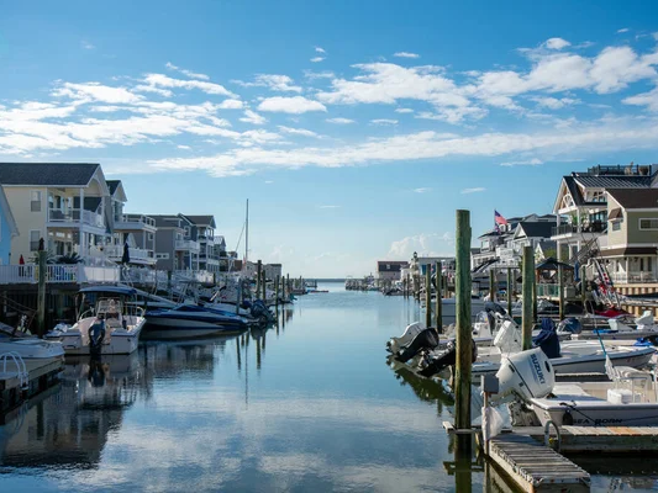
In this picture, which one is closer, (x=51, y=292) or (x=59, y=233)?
(x=51, y=292)

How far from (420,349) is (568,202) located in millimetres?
41535

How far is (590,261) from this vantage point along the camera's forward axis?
5886 cm

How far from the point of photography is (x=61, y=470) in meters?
15.3

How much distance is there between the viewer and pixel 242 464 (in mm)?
15802

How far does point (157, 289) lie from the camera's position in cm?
5604

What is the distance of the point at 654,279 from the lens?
166 feet

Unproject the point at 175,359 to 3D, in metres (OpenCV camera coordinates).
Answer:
(-7.20, 5.32, 34.48)

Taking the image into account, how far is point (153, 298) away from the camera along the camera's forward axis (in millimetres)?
50366

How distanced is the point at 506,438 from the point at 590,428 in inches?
80.7

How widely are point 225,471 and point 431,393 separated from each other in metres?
11.1

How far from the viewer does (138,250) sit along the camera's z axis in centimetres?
6287

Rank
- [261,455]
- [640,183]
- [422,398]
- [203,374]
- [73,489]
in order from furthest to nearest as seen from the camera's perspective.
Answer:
[640,183] > [203,374] > [422,398] > [261,455] > [73,489]

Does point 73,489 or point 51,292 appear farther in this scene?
point 51,292

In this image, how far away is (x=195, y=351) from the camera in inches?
1505

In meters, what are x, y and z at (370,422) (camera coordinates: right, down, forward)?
(1.16, 4.87, 20.22)

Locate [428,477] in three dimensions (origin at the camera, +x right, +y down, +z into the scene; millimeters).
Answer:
(2038, 4716, 14855)

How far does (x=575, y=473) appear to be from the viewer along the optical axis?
41.1ft

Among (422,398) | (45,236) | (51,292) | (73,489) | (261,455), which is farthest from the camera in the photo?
(45,236)

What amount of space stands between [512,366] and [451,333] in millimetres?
20050

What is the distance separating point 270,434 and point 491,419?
6.05 meters

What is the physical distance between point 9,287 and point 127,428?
18684 millimetres

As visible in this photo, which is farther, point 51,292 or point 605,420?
point 51,292
